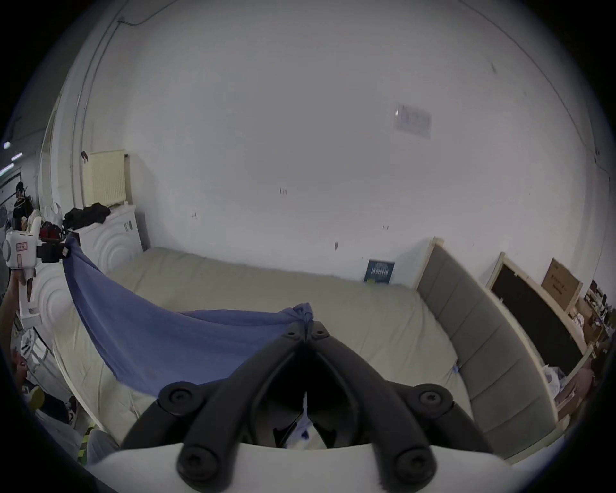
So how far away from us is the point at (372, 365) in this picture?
about 56.0 cm
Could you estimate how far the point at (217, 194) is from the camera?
about 105.1 cm
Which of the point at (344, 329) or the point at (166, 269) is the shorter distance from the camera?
the point at (344, 329)
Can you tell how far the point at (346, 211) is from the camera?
about 101.1 cm
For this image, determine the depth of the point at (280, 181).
about 98.4 cm
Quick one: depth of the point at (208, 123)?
about 86.7 cm
